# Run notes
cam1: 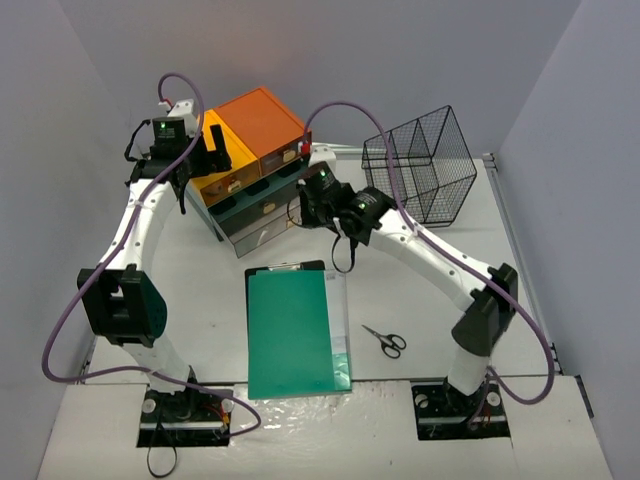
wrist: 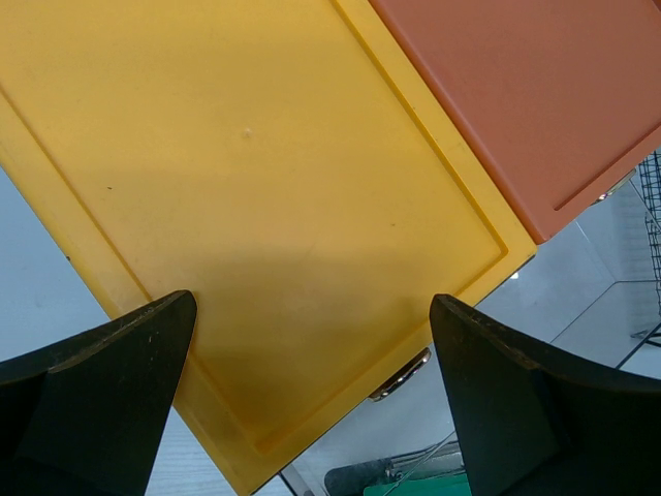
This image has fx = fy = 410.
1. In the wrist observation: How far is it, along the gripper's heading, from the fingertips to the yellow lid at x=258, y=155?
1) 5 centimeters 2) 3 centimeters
1
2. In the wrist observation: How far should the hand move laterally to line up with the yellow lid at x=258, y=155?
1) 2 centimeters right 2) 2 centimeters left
2
